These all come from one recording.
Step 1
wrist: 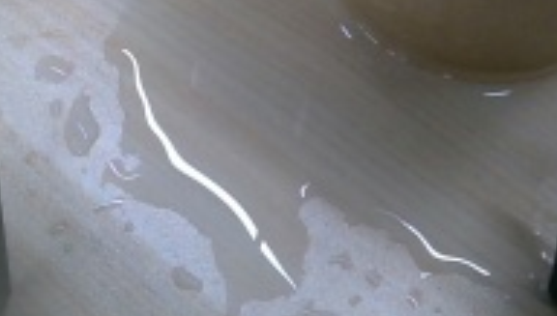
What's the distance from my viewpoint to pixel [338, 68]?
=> roughly 4.8 inches
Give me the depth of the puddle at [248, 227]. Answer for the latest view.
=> roughly 4.1 inches
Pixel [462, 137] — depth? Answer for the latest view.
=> roughly 4.5 inches
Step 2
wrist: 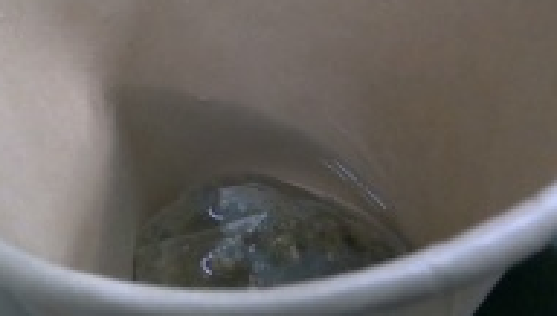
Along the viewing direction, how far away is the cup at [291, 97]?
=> roughly 4.9 inches
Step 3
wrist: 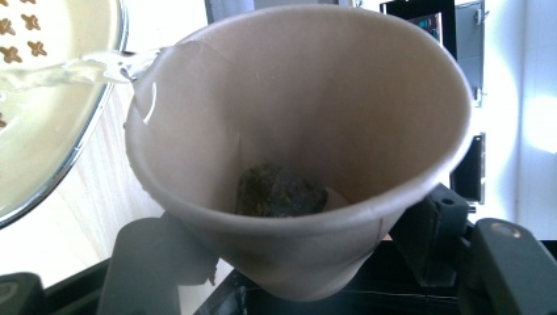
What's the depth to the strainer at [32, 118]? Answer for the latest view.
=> roughly 4.8 inches
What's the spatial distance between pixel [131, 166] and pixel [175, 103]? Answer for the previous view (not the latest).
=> roughly 0.6 inches
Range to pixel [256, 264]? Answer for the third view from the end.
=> roughly 4.0 inches
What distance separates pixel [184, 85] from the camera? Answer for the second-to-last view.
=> roughly 4.6 inches
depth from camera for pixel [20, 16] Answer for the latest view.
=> roughly 4.8 inches
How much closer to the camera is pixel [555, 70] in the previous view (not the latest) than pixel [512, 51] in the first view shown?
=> 1.5 inches
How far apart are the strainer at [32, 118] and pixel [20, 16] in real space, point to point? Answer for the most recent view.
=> roughly 1.8 inches
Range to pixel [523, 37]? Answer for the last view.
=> roughly 78.6 inches
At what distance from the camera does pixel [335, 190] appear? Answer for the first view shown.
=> roughly 4.3 inches
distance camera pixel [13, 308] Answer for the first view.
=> roughly 3.7 inches
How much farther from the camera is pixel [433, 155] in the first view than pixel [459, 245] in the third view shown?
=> 1.7 inches
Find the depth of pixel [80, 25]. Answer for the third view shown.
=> roughly 5.4 inches
